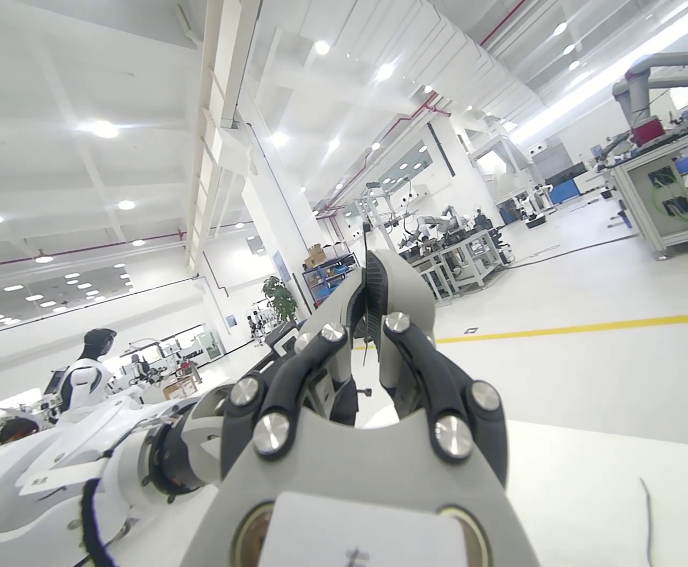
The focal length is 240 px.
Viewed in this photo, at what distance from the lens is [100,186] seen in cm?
397.0

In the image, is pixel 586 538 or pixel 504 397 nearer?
pixel 586 538

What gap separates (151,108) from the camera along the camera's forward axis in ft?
10.612

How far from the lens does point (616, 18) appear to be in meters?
4.588

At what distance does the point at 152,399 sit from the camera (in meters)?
2.310

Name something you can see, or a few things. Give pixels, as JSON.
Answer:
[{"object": "zip tie", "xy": [365, 350]}, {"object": "loose strap", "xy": [649, 528]}]

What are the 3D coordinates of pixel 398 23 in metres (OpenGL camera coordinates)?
(0.409, 2.966, -2.941)

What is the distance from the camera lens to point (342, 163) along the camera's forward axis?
5701 mm

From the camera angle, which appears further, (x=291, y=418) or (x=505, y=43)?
(x=505, y=43)

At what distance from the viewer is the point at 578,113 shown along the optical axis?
5.304 meters

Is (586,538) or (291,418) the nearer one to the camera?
(291,418)

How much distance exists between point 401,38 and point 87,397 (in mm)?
4889

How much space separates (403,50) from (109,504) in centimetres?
451.0

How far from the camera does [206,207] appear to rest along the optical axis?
4883 mm

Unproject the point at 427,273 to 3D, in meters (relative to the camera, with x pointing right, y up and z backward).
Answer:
(1.053, -0.137, -4.017)

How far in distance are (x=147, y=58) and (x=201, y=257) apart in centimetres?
423.1

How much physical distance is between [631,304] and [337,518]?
8.534 ft

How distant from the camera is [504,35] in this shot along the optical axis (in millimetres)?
4314
